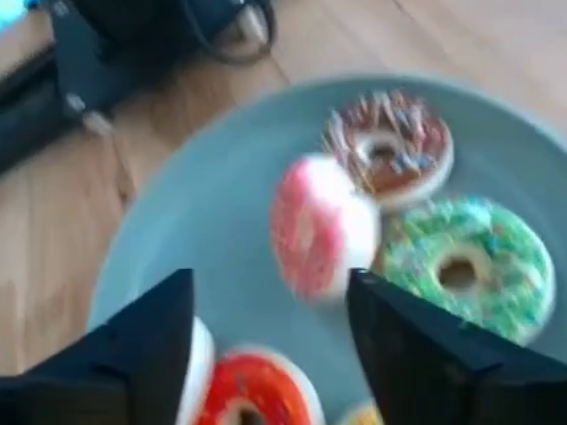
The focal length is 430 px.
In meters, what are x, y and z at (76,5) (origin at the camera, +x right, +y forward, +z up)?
(-0.110, 0.215, 0.110)

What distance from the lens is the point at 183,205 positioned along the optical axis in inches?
7.80

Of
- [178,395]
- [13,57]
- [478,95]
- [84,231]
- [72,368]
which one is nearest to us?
[72,368]

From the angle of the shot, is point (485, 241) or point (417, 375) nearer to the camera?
point (417, 375)

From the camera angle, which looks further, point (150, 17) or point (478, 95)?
point (150, 17)

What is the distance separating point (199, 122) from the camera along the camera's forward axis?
228mm

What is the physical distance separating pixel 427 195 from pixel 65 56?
0.228 m

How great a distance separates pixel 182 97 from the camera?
0.792 feet

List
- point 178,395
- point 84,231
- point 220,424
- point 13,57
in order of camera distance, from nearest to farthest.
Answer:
point 178,395 → point 220,424 → point 84,231 → point 13,57

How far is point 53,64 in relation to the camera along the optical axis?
0.274m

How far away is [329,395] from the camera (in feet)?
0.484

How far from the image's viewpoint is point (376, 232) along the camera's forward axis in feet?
0.496

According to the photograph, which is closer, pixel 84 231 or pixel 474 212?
pixel 474 212

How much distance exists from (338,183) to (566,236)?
73 millimetres

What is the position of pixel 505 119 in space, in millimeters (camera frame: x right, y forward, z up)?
(79, 163, 33)

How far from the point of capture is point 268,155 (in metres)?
0.195

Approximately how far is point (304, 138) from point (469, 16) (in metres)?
0.090

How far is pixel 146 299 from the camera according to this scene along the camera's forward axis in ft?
0.270

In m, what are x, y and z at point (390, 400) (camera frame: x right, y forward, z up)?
(0.020, 0.086, -0.037)

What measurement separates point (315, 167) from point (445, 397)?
10.2cm

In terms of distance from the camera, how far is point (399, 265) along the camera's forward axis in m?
0.143

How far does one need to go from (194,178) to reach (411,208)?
0.099 metres

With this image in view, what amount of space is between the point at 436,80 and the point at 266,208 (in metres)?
0.085
